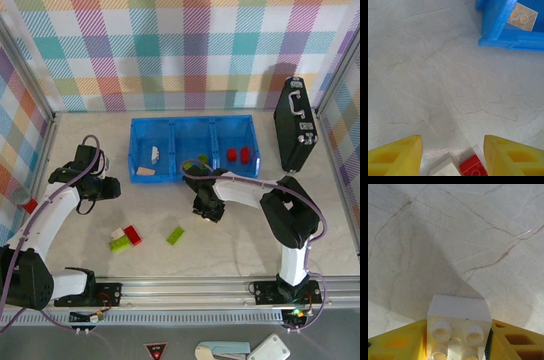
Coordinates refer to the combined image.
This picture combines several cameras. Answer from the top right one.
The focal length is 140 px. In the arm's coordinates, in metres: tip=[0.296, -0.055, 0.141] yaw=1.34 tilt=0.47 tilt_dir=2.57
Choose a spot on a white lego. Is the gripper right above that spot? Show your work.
White lego: at (445, 169)
Spot straight below the gripper: (438, 111)
Gap right in the image ≈ 0.008 m
Gap up in the image ≈ -0.083 m
Image right, in the arm's axes = (cos(yaw), sin(yaw)) = (cos(1.34), sin(1.34)) = (0.229, 0.973)
Image up, in the arm's axes = (-sin(yaw), cos(yaw)) = (-0.973, 0.229)
Move = gap right × image right + gap up × image up = 0.008 × (0.229, 0.973) + (-0.083) × (-0.973, 0.229) = (0.083, -0.011) m
Target = tip + move = (0.296, -0.055) + (0.083, -0.011) = (0.379, -0.066) m
Length of the move = √(0.083² + (-0.011)²) = 0.084 m
Lined up (within 0.02 m)? 0.084 ≥ 0.02, so no
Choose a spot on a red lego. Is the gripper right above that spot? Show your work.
Red lego: at (473, 167)
Spot straight below the gripper: (438, 111)
Gap right in the image ≈ 0.049 m
Gap up in the image ≈ -0.082 m
Image right, in the arm's axes = (cos(yaw), sin(yaw)) = (cos(1.34), sin(1.34)) = (0.229, 0.973)
Image up, in the arm's axes = (-sin(yaw), cos(yaw)) = (-0.973, 0.229)
Move = gap right × image right + gap up × image up = 0.049 × (0.229, 0.973) + (-0.082) × (-0.973, 0.229) = (0.091, 0.029) m
Target = tip + move = (0.296, -0.055) + (0.091, 0.029) = (0.387, -0.026) m
Length of the move = √(0.091² + 0.029²) = 0.096 m
Lined up (within 0.02 m)? 0.096 ≥ 0.02, so no
